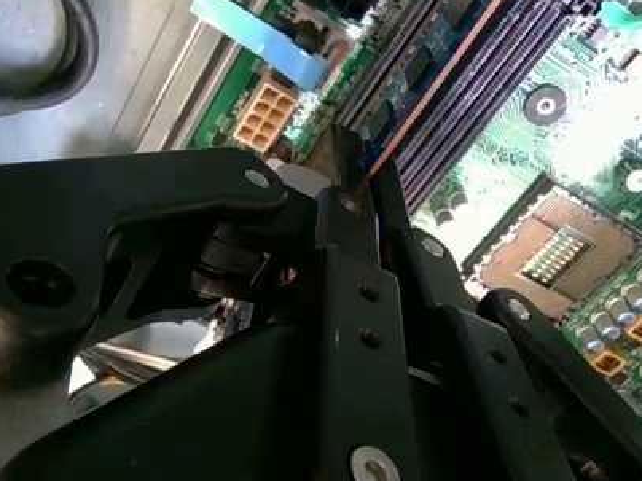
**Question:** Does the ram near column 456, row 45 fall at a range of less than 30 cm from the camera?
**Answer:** Yes

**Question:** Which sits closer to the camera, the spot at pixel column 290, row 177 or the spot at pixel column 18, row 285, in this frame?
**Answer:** The spot at pixel column 18, row 285 is nearer.

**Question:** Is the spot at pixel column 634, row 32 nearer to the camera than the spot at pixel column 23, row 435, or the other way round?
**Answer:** the spot at pixel column 23, row 435

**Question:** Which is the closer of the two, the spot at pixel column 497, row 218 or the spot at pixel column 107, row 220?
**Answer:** The spot at pixel column 107, row 220 is closest.

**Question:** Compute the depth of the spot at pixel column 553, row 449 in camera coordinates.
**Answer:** The camera is 7.9 cm from the spot at pixel column 553, row 449.

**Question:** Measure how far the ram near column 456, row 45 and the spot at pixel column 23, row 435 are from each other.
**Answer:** About 13.3 cm apart.

